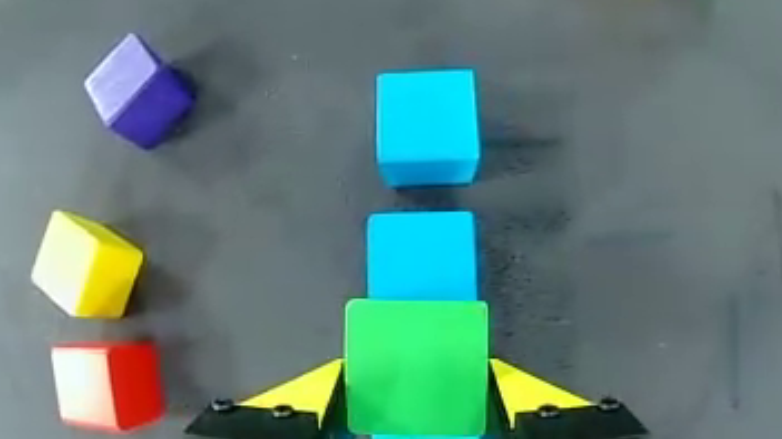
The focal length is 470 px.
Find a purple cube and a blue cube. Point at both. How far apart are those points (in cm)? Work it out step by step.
Purple cube: at (143, 99), depth ≈ 14.9 cm
Blue cube: at (426, 110), depth ≈ 14.0 cm
Gap in the image plane ≈ 10.6 cm
Depth gap = 14.9 - 14.0 = 0.9 cm
Straight-line distance = √(gap in the image plane² + depth gap²) = √(10.6² + 0.9²) = 10.6 cm
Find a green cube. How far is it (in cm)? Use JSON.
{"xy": [415, 355], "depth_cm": 8.8}
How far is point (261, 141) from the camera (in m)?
0.17
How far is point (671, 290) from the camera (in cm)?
15.3
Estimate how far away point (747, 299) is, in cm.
15.1
